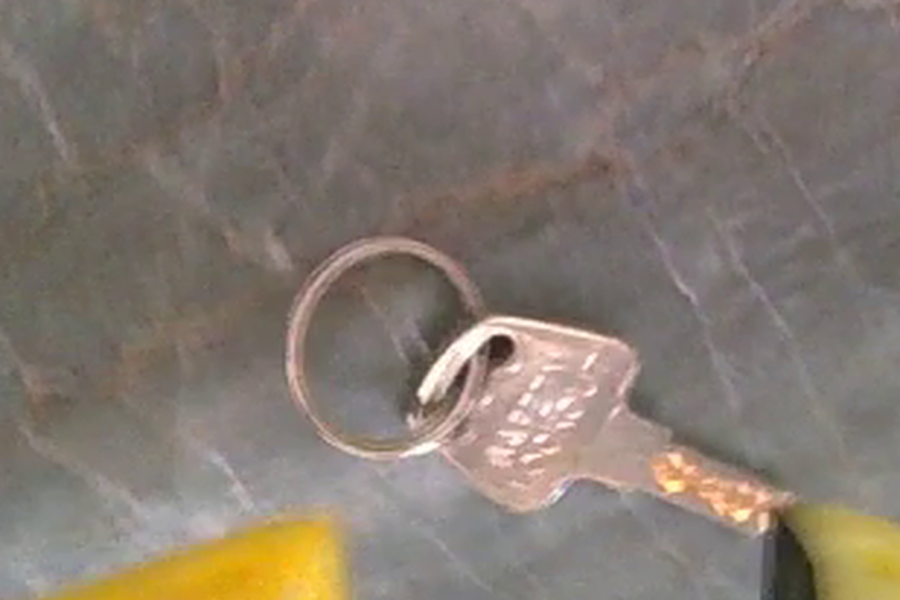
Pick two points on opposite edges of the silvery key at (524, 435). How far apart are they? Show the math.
Real span ≈ 2.2 cm
Opposite edges: (492, 500), (576, 331)
Span in the image = √((576 - 492)² + (500 - 331)²) = 189 px
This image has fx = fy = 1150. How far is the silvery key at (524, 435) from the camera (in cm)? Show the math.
Depth = focal length × real span / span in the image = 1150 × 2.2 / 189 = 13.4 cm
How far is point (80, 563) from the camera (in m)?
0.117
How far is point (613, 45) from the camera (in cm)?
12.6
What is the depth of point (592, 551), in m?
0.138
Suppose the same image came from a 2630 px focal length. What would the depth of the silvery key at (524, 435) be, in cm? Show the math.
Depth = focal length × real span / span in the image = 2630 × 2.2 / 189 = 30.6 cm
